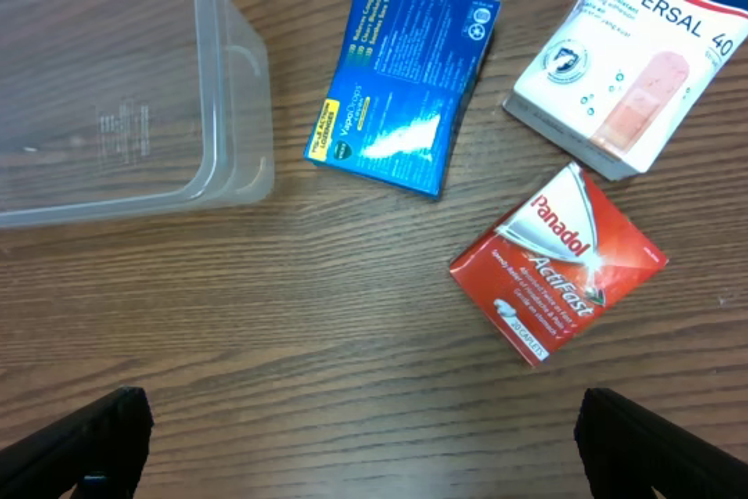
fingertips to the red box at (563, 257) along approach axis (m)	0.140
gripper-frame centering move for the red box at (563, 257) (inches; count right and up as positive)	[4.2, -1.2]
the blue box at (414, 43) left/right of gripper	right
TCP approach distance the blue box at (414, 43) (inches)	7.8
